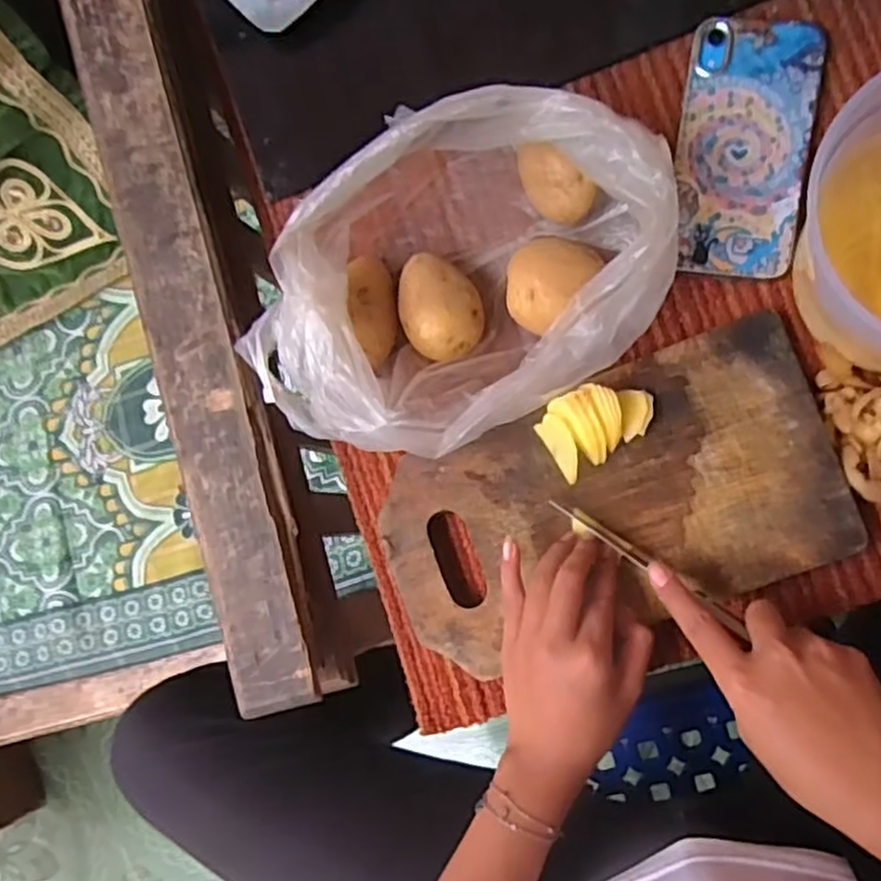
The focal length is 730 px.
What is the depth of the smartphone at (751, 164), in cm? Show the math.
Edge pixels: (764, 22), (721, 276)
True size across the view ≈ 15.7 cm
Size in the image = √((764 - 721)² + (276 - 22)²) = 258 px
Distance from the camera = focal length × true size / size in the image = 730 × 15.7 / 258 = 44.4 cm
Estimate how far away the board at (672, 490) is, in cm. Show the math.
Edge pixels: (400, 600), (829, 429)
True size across the view ≈ 27.9 cm
Size in the image = √((829 - 400)² + (600 - 429)²) = 462 px
Distance from the camera = focal length × true size / size in the image = 730 × 27.9 / 462 = 44.1 cm
